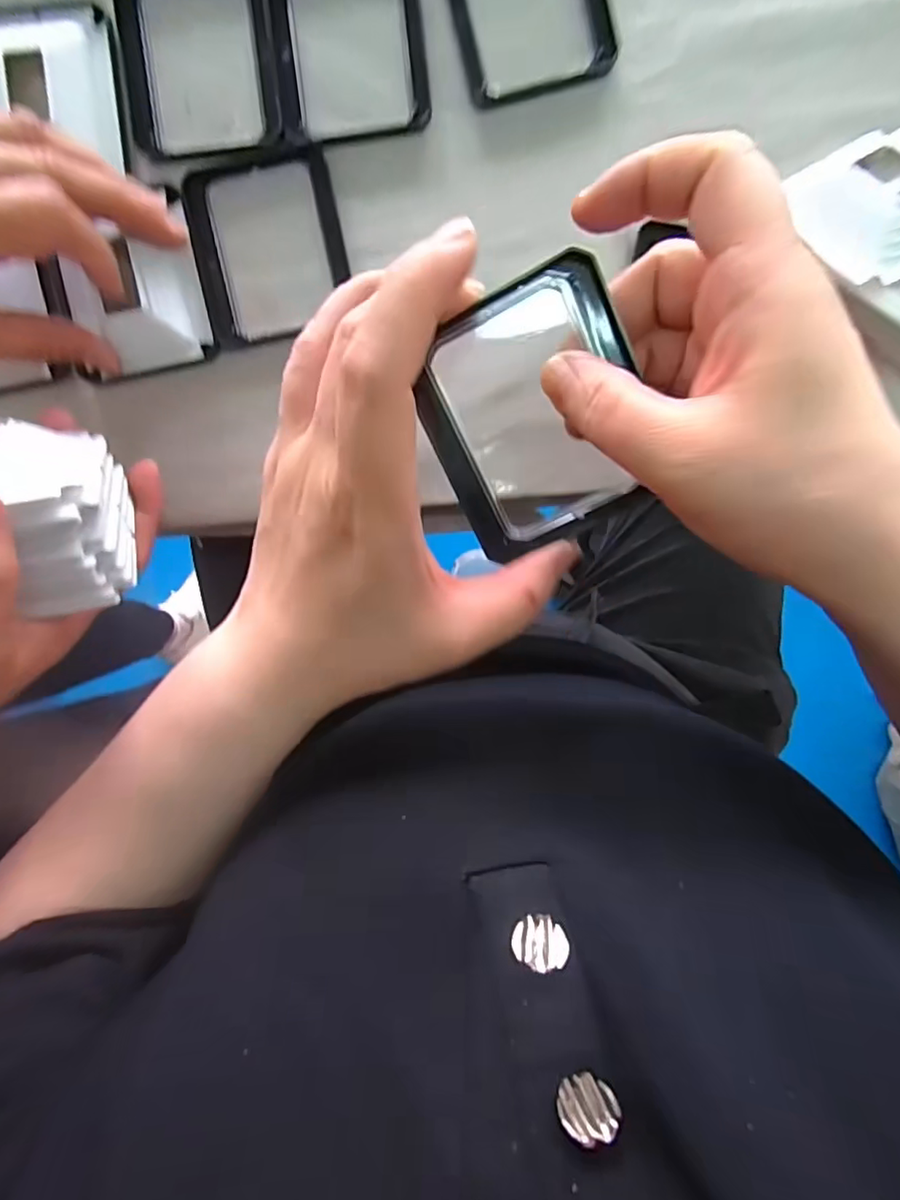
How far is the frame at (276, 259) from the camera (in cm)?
26.2
